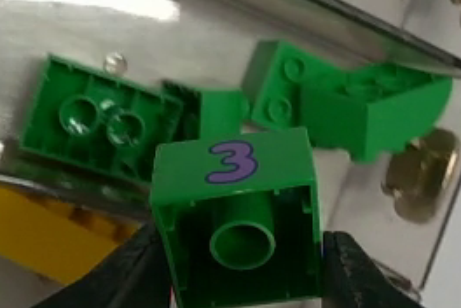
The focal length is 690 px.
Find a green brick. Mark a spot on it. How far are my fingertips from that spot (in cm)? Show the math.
Where the fingertips would meet: at (246, 245), depth ≈ 14.9 cm
Green brick: at (236, 205), depth ≈ 13.6 cm
Ahead = object depth − fingertip depth = 13.6 − 14.9 = -1.3 cm
Right of the fingertips ≈ -0.2 cm
Down from the fingertips ≈ -0.9 cm
Straight-line distance = √(ahead² + right² + down²) = √((-1.3)² + (-0.2)² + (-0.9)²) = 1.6 cm
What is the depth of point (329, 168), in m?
0.29
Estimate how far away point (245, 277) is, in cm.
14.9
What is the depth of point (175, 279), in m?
0.14
